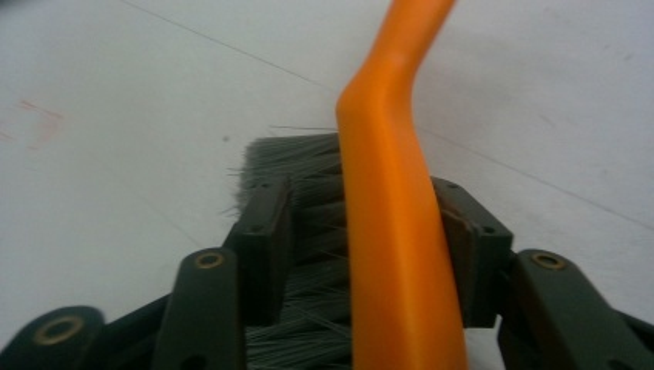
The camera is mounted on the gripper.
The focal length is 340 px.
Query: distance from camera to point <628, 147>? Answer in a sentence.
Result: It's 4.8 inches away.
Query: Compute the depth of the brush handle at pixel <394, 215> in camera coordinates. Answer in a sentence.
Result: I'd estimate 3.1 inches.
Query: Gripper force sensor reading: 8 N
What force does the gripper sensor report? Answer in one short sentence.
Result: The gripper force sensor reads 8 N.
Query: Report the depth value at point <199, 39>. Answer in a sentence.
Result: That's 7.8 inches.
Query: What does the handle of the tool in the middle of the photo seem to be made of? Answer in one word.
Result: Plastic
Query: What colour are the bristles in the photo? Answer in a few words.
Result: Dark grey
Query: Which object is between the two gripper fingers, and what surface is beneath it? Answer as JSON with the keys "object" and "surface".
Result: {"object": "brush", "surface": "white surface"}
